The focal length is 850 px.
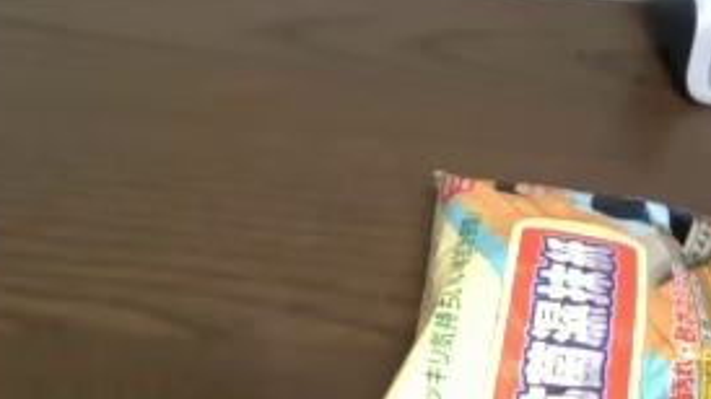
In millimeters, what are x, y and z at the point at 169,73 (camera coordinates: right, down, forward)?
(-90, -63, 445)

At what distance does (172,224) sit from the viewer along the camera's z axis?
0.356 m

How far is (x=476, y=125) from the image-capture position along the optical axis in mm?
427

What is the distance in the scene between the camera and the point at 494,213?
0.943 ft

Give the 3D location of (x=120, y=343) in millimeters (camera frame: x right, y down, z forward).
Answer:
(-78, 49, 305)

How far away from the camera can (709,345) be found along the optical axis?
0.816 ft

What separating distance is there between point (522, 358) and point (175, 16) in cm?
32.4

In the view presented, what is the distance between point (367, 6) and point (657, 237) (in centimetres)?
29.2

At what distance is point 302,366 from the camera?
299mm

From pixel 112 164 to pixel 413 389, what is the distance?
19.7 cm

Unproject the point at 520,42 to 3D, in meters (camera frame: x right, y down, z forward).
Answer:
(0.100, -0.095, 0.503)

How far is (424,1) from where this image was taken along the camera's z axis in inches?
21.09

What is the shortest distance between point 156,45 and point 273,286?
0.190 meters

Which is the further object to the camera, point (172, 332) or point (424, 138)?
point (424, 138)

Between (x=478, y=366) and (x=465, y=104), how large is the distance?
0.223m

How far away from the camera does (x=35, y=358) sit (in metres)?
0.298

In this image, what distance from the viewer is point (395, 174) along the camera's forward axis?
0.391m

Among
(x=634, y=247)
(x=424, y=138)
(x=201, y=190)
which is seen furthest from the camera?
(x=424, y=138)

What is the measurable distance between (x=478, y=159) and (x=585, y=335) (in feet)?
0.550

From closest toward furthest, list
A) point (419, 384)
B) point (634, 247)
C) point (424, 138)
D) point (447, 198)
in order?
point (419, 384)
point (634, 247)
point (447, 198)
point (424, 138)

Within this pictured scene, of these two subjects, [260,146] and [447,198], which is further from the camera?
[260,146]

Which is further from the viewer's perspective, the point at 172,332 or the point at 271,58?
the point at 271,58

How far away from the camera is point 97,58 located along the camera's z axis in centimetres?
45.0
